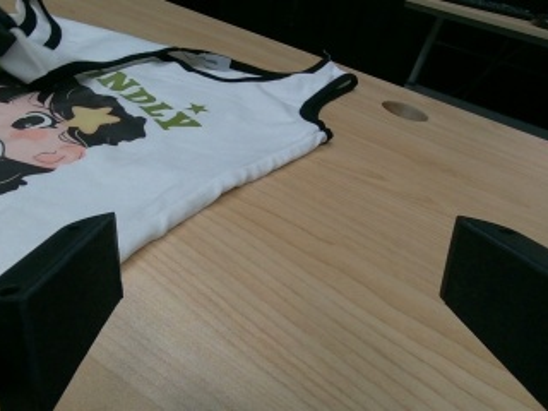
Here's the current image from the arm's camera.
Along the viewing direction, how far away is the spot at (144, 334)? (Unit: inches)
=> 5.2 inches
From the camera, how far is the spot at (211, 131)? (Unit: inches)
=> 10.3 inches
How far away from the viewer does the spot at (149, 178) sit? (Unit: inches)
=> 7.9 inches
